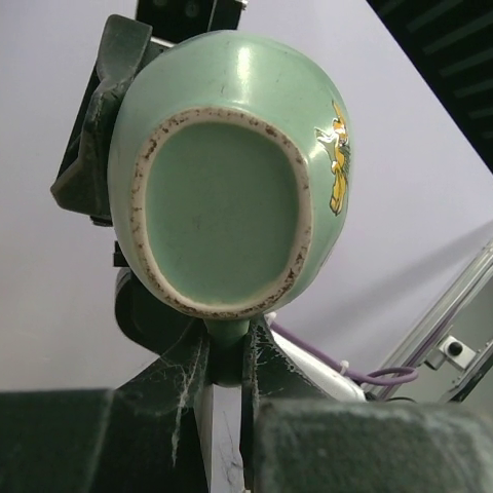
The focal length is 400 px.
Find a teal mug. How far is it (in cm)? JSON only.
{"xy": [230, 156], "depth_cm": 8.9}
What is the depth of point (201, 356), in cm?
9.8
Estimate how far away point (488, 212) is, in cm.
74.5
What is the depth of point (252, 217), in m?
0.094
